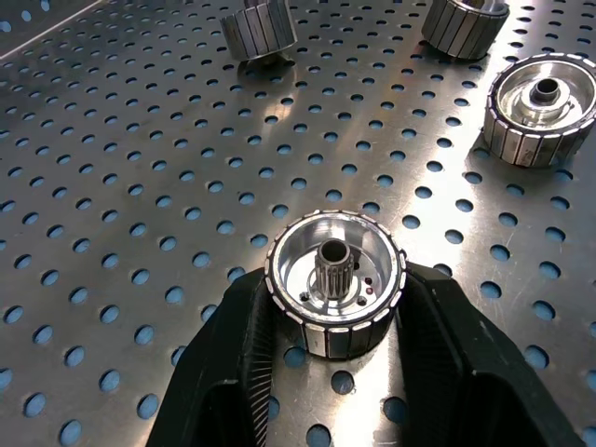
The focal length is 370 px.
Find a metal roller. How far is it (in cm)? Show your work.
Position in the image: (462, 28)
Opposite edges: (422, 29), (499, 29)
Size in the image = 499 - 422 = 77 px
Actual size ≈ 3.6 cm
Depth = focal length · actual size / size in the image = 370 · 3.6 / 77 = 17.3 cm
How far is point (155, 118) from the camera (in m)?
0.174
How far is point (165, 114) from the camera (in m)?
0.176
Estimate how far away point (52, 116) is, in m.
0.182
